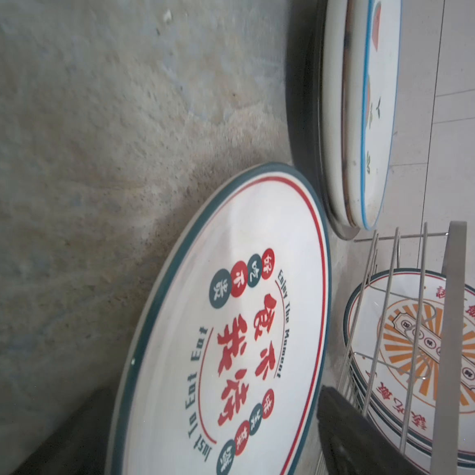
| gripper approach offset of the red-lettered plate at (239,323) | 5.7 centimeters |
| TCP lateral offset to the red-lettered plate at (239,323) | Right 1.5 centimeters |
